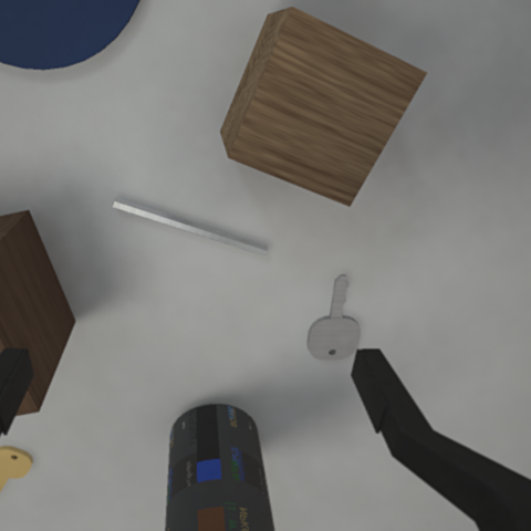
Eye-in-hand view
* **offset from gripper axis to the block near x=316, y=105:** Right 3.9 centimeters / up 6.3 centimeters.
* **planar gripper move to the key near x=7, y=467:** Left 11.8 centimeters / down 15.6 centimeters.
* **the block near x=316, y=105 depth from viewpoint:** 13.8 centimeters.
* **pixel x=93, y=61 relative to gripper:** Left 3.9 centimeters / up 7.2 centimeters / forward 9.4 centimeters.
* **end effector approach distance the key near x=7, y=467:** 8.3 centimeters.
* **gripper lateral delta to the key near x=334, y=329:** Right 7.3 centimeters.
